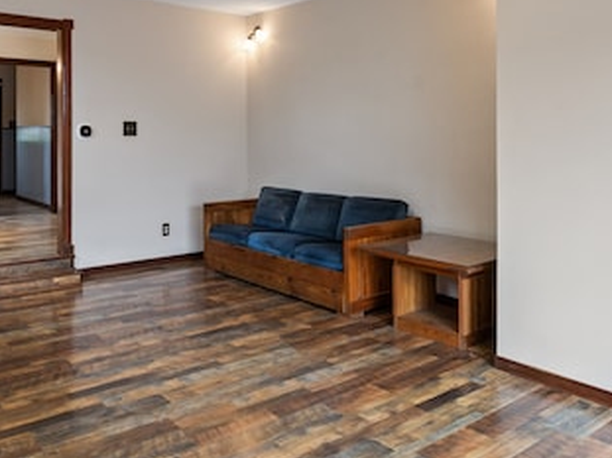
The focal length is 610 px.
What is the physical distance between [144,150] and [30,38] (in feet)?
12.4

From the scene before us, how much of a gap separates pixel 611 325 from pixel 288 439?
1.63m

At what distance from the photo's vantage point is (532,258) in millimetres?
3305

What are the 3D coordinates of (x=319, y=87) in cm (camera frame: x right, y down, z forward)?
(12, -132, 558)

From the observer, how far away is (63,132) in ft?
17.2

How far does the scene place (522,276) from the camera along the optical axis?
3357 millimetres

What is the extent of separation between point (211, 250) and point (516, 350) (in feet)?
10.3

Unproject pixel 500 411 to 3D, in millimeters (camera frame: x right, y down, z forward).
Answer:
(906, 849, 2939)

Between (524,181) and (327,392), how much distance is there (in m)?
1.52

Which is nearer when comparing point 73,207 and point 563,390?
point 563,390

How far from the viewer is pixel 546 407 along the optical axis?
9.82 feet

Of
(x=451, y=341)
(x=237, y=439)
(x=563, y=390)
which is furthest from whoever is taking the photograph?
(x=451, y=341)

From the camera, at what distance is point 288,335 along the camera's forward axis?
13.1ft

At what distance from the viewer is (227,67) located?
6.29 m

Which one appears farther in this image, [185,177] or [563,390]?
[185,177]

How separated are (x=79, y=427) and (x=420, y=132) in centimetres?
326

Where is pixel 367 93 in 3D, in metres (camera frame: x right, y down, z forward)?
(0.51, -1.16, 5.17)

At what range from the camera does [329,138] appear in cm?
556

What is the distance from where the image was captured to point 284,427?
2.73m

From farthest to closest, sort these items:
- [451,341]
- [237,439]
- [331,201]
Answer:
[331,201], [451,341], [237,439]

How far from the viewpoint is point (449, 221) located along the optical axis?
4629 mm

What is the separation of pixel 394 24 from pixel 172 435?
3610mm

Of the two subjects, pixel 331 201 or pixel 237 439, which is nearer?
pixel 237 439
